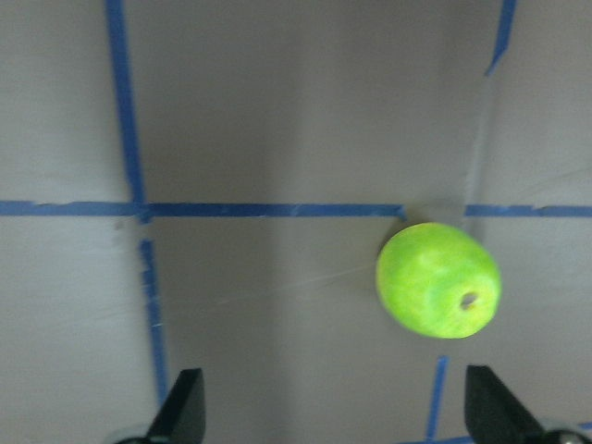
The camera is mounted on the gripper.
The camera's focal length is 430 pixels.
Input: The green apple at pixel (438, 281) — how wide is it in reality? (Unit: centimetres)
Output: 8.5 cm.
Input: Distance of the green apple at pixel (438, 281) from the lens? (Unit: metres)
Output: 0.273 m.
